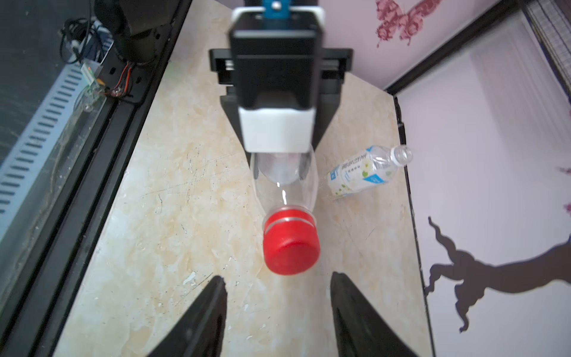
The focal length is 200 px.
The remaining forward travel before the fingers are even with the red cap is 19 mm.
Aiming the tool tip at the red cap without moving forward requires 5 mm right and 14 mm up.
